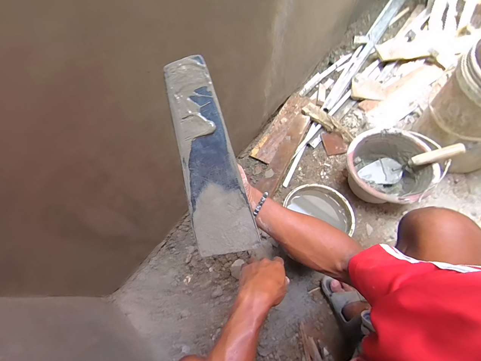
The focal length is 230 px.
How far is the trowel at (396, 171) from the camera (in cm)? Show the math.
Opposite edges: (357, 173), (465, 151)
Physical span ≈ 34.2 cm
Apparent span = sqrt((465 - 357)^2 + (173 - 151)^2) = 110 px
Distance = focal length * physical span / apparent span = 230 * 34.2 / 110 = 71.5 cm
